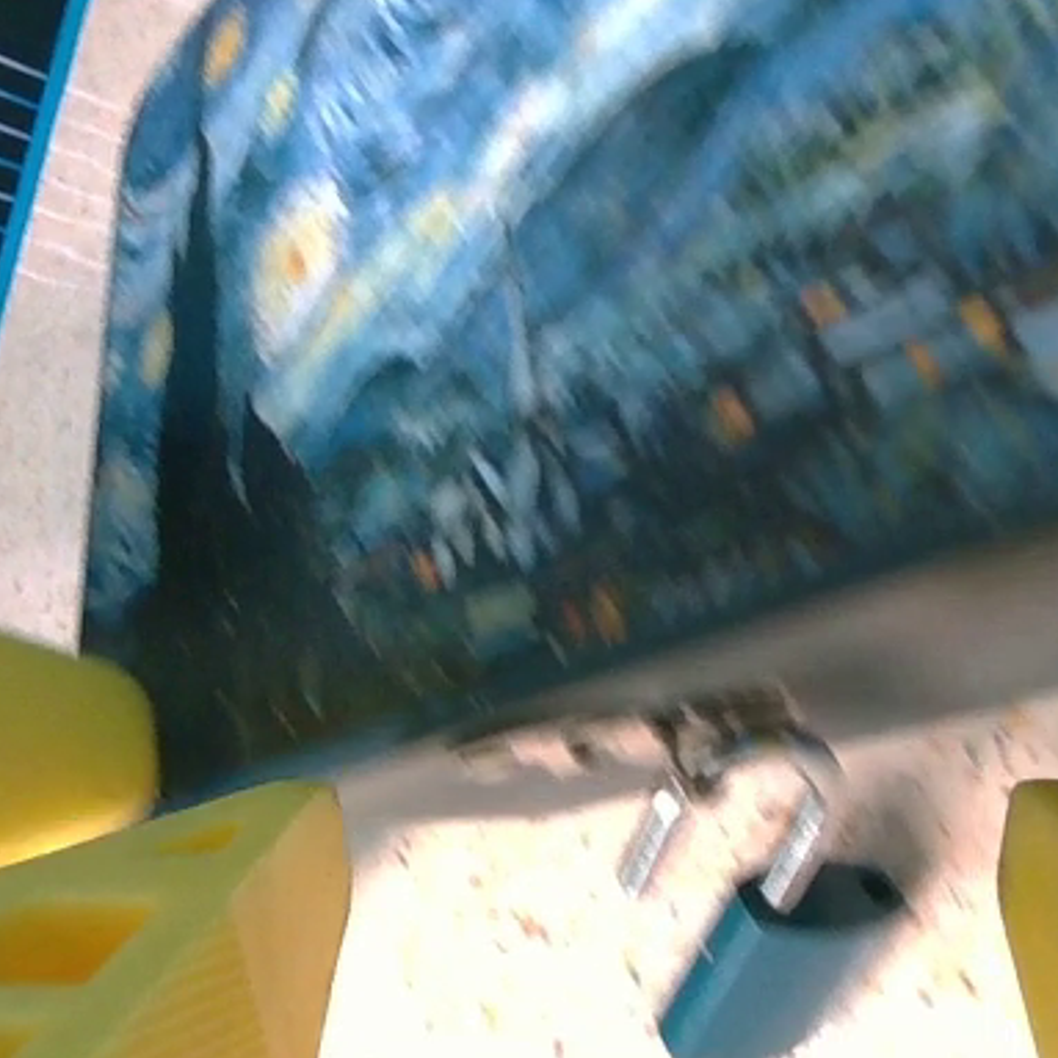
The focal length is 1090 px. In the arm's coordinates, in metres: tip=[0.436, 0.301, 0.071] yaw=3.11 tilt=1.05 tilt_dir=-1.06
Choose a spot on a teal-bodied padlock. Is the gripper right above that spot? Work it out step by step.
Teal-bodied padlock: at (802, 926)
Spot straight below the gripper: (989, 840)
Gap right in the image ≈ -0.013 m
Gap up in the image ≈ -0.009 m
Image right, in the arm's axes = (cos(yaw), sin(yaw)) = (cos(3.11), sin(3.11)) = (-1.000, 0.032)
Image up, in the arm's axes = (-sin(yaw), cos(yaw)) = (-0.032, -1.000)
Move = gap right · image right + gap up · image up = -0.013 · (-1.000, 0.032) + (-0.009) · (-0.032, -1.000) = (0.013, 0.009) m
New position = tip + move = (0.436, 0.301) + (0.013, 0.009) = (0.449, 0.310) m
Length of the move = √(0.013² + 0.009²) = 0.016 m
Lined up (within 0.02 m)? 0.016 < 0.02, so yes
